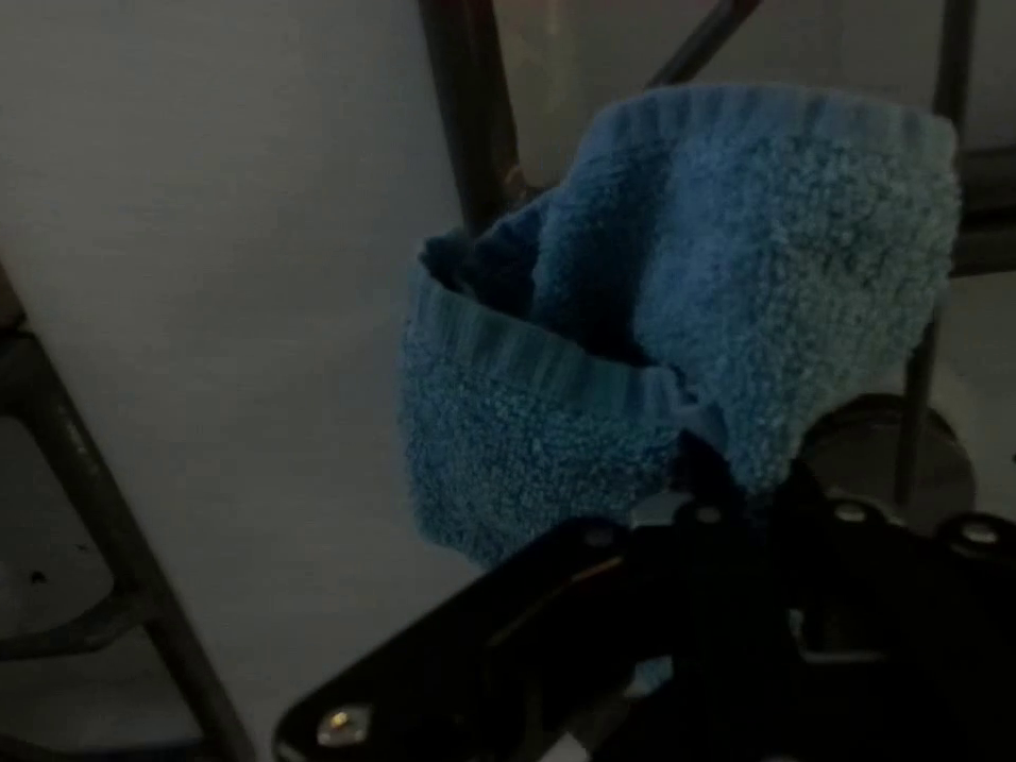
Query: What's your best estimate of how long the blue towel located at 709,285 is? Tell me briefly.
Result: Looks like 10.5 cm.
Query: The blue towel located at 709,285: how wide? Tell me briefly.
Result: About 6.2 cm.
